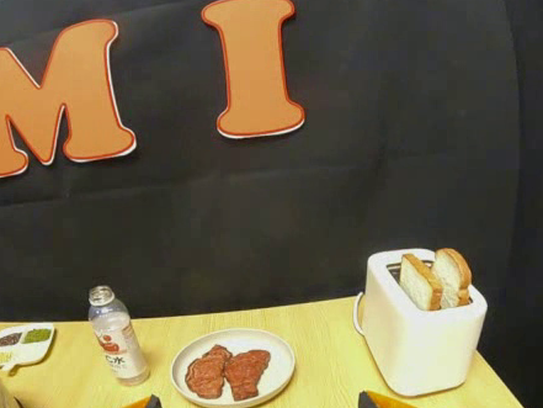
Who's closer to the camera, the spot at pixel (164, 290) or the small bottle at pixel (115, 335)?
The small bottle at pixel (115, 335) is closer.

